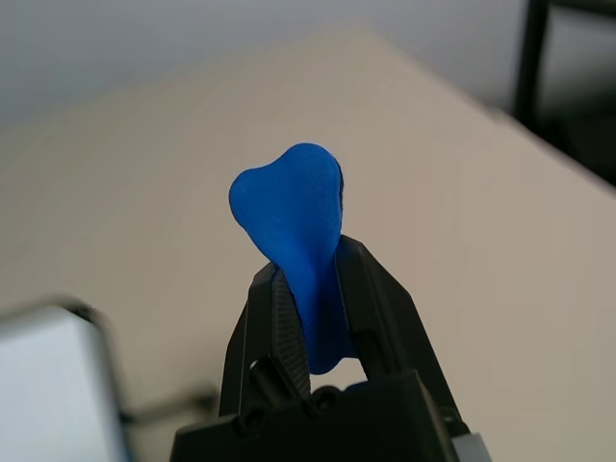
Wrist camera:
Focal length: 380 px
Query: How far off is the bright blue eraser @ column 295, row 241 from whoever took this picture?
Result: The camera is separated from the bright blue eraser @ column 295, row 241 by 0.122 metres.
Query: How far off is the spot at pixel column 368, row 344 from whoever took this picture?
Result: The camera is separated from the spot at pixel column 368, row 344 by 0.086 metres.
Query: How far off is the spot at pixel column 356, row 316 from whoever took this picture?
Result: The camera is separated from the spot at pixel column 356, row 316 by 0.091 metres.
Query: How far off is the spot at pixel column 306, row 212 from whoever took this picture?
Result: The camera is separated from the spot at pixel column 306, row 212 by 0.121 metres.
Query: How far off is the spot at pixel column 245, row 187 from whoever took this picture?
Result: The camera is separated from the spot at pixel column 245, row 187 by 0.123 metres.
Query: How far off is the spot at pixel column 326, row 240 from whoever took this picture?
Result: The camera is separated from the spot at pixel column 326, row 240 by 0.121 metres.
